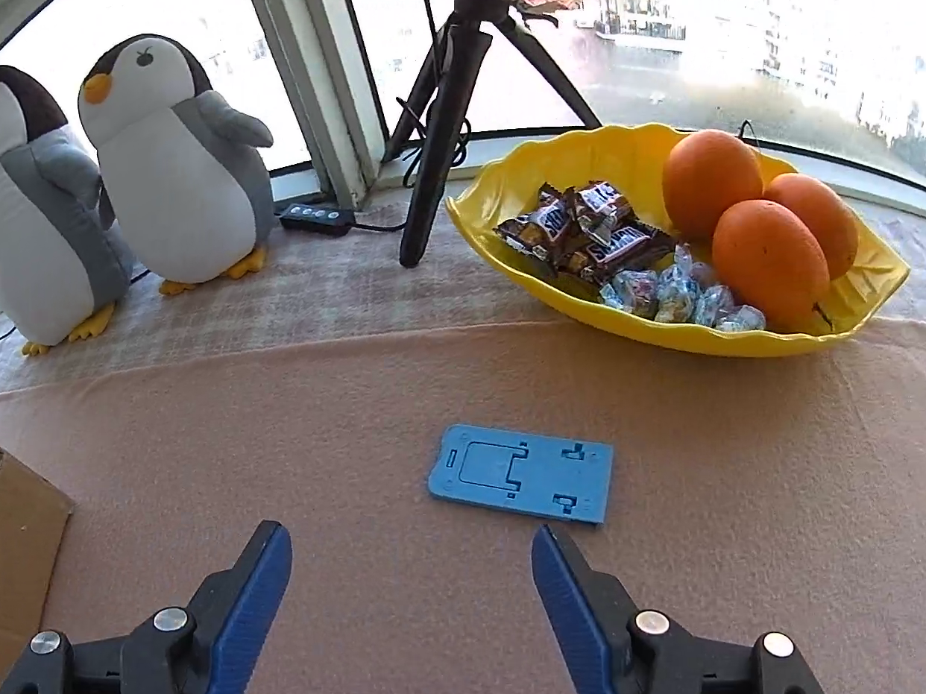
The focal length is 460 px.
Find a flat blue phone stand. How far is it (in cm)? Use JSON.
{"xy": [524, 474], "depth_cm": 19.1}
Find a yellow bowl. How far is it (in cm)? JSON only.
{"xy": [677, 332], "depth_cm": 16.2}
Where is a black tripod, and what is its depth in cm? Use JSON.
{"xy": [446, 116], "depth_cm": 22.8}
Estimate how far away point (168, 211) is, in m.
0.278
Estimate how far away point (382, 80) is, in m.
0.304
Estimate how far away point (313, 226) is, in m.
0.346
